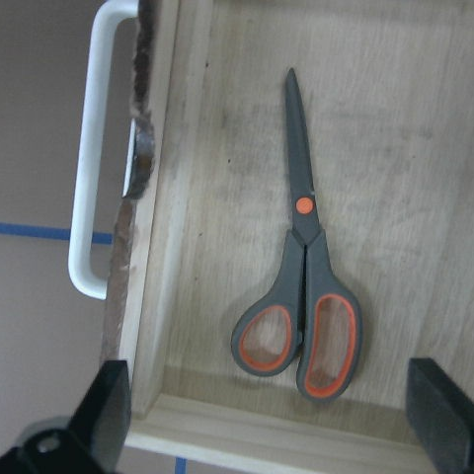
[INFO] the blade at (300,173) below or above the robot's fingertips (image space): Above
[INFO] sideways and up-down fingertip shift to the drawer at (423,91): Right by 9.6 centimeters / up by 12.9 centimeters
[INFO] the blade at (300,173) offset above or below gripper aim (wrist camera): Up by 8.4 centimeters
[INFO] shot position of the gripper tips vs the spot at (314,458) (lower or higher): Higher
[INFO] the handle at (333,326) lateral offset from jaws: Right by 4.8 centimeters
